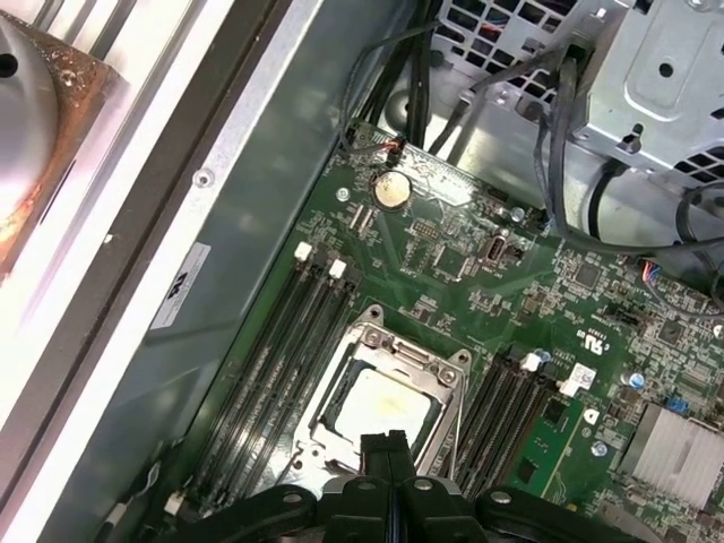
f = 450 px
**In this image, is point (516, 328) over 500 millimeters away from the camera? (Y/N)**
N

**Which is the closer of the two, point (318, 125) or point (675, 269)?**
point (318, 125)

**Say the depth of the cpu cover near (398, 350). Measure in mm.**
246 millimeters

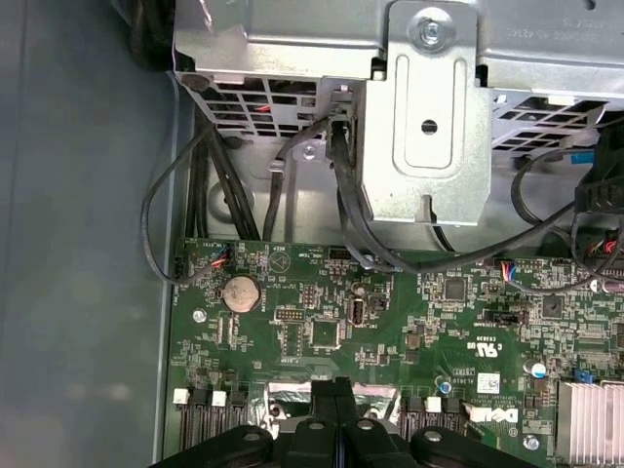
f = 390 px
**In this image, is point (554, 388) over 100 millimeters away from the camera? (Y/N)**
Y

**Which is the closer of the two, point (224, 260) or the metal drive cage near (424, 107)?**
the metal drive cage near (424, 107)

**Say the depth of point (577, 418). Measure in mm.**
214 millimeters

